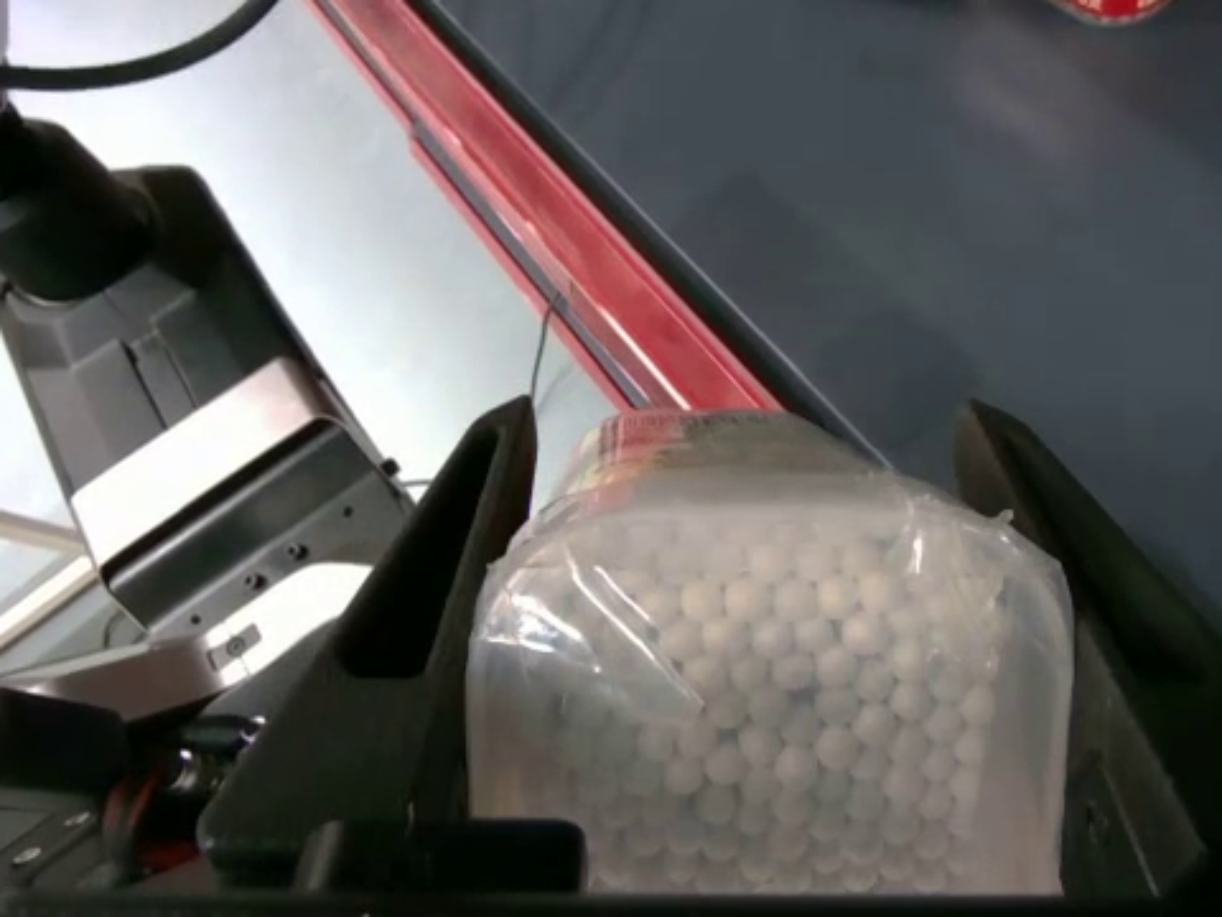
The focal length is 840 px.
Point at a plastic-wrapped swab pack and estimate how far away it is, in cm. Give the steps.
Position in the image: (767, 696)
Endpoints: (472, 653), (1070, 653)
Apparent span = 1070 - 472 = 598 px
Real span ≈ 6.4 cm
Depth = focal length × real span / apparent span = 840 × 6.4 / 598 = 9.0 cm
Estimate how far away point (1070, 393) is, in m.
0.23
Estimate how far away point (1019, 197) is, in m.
0.26
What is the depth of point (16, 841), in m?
0.30
